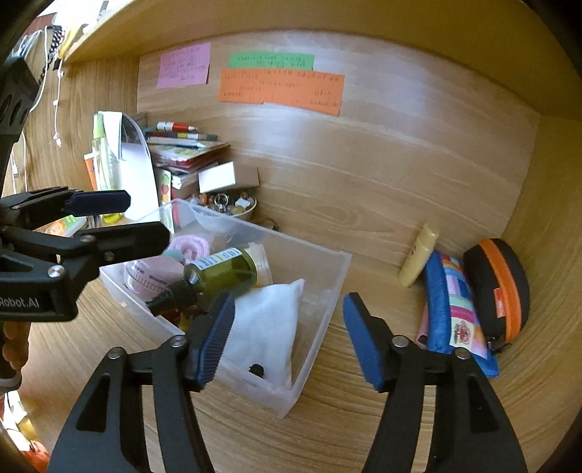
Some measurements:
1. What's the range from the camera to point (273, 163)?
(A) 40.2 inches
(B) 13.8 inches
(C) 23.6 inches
B
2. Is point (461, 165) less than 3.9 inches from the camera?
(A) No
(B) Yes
A
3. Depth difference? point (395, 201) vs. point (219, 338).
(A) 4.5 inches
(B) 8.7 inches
B
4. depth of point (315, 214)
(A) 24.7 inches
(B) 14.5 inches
B
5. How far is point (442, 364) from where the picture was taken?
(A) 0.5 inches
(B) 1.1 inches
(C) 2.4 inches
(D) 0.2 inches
C
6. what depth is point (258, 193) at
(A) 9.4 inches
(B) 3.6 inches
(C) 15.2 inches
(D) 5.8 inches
C
